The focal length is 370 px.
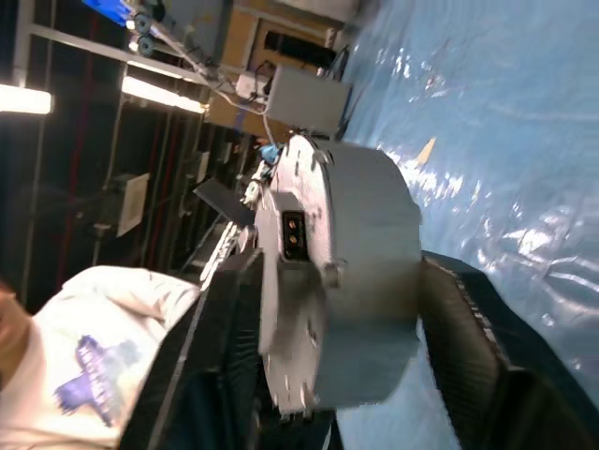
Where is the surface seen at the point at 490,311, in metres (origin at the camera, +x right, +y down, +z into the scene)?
(0.036, 0.016, 0.068)

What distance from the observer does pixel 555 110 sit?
0.553 feet

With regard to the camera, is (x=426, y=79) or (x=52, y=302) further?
(x=52, y=302)

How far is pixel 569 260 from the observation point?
0.456ft

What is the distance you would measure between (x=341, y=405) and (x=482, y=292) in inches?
2.06

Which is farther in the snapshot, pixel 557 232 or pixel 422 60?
pixel 422 60

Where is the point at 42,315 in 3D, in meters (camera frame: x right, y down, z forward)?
(-0.597, 0.211, 0.859)

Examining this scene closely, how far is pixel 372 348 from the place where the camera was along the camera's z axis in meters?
0.091

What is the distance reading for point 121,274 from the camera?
944 millimetres

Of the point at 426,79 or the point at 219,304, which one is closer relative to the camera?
the point at 219,304

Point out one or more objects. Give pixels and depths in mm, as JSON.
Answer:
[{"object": "white printed shirt", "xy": [84, 375], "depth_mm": 775}]

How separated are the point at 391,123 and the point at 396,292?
358 mm

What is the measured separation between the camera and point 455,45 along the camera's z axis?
29.9 centimetres

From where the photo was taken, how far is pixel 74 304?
884mm

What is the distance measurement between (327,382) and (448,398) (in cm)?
3.1

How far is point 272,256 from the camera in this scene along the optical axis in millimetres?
107

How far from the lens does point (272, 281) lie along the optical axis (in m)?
0.106

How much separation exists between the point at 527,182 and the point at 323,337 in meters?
0.142
